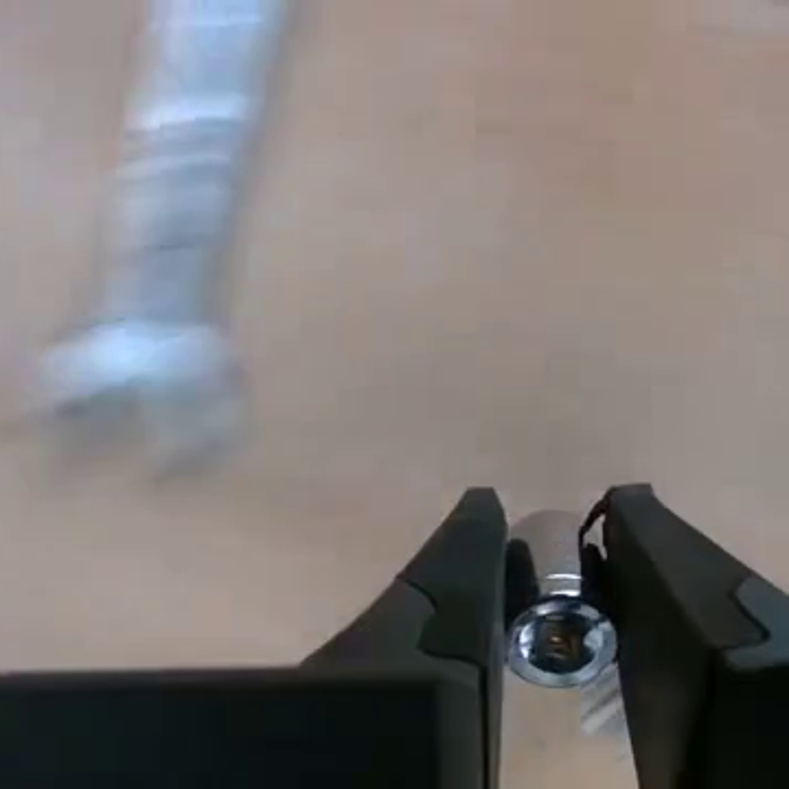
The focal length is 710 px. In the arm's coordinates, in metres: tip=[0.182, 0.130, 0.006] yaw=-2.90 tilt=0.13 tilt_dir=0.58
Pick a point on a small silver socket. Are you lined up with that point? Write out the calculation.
Small silver socket: pixel (559, 625)
Where the gripper would land: (556, 518)
Gap right in the picture ≈ 0.000 m
Gap up in the picture ≈ -0.002 m
Picture right, in the arm's axes = (cos(yaw), sin(yaw)) = (cos(-2.90), sin(-2.90)) = (-0.971, -0.239)
Picture up, in the arm's axes = (-sin(yaw), cos(yaw)) = (0.239, -0.971)
Move = gap right × picture right + gap up × picture up = 0.000 × (-0.971, -0.239) + (-0.002) × (0.239, -0.971) = (0.000, 0.002) m
Goal = tip + move = (0.182, 0.130) + (0.000, 0.002) = (0.182, 0.132) m
Length of the move = √(0.000² + 0.002²) = 0.002 m
Lined up (within 0.02 m)? 0.002 < 0.02, so yes
